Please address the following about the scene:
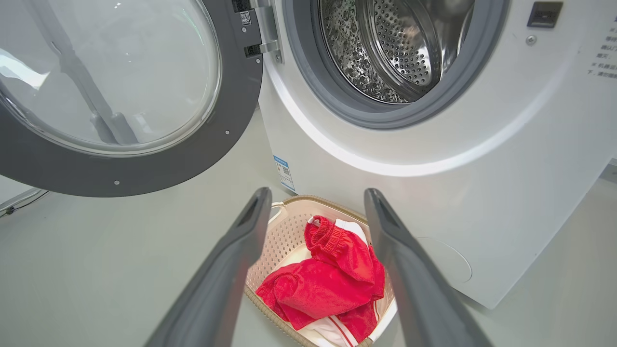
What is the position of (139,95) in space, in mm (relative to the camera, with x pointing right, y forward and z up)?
(-239, 334, 110)

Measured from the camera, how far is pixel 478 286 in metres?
0.38

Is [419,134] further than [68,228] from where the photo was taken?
No

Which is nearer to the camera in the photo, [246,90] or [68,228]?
[246,90]

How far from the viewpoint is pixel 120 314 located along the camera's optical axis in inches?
18.89

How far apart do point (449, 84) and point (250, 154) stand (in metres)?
0.77

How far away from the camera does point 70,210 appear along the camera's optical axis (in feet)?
2.62

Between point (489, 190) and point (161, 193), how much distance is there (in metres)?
0.89

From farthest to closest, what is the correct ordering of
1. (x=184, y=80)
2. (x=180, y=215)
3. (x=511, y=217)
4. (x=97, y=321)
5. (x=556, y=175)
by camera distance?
(x=180, y=215)
(x=97, y=321)
(x=184, y=80)
(x=511, y=217)
(x=556, y=175)

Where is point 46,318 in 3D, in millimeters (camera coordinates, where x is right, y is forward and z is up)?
(-575, 486, -323)

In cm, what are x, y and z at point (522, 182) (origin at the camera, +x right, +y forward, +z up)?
(23.7, 25.4, -1.1)

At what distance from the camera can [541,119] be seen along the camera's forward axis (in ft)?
0.70

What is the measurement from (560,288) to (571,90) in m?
0.45

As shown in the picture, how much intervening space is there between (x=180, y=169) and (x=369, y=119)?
33.6cm

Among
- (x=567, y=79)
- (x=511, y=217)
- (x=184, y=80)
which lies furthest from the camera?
(x=184, y=80)

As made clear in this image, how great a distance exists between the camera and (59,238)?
689mm

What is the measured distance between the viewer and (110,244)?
64.5 centimetres

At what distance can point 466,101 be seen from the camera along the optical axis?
272 millimetres

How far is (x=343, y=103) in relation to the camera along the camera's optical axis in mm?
408

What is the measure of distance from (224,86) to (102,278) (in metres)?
0.56

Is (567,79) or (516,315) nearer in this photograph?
(567,79)

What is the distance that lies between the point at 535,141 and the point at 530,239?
0.437ft

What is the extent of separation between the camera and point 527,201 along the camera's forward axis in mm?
261
